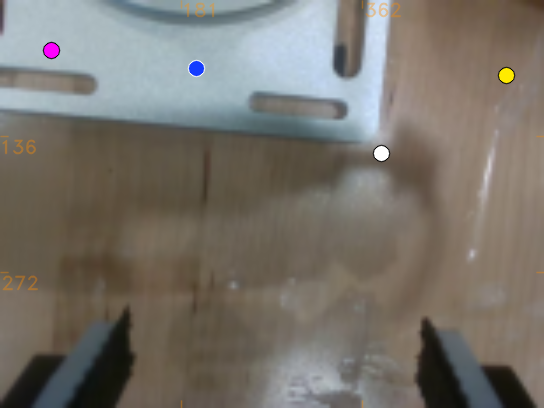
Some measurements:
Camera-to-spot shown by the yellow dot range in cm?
17
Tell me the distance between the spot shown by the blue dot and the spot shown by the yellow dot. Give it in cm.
10
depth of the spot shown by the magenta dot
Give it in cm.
15
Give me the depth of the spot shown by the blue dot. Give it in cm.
16
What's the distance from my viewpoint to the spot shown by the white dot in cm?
17
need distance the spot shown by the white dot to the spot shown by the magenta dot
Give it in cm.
11
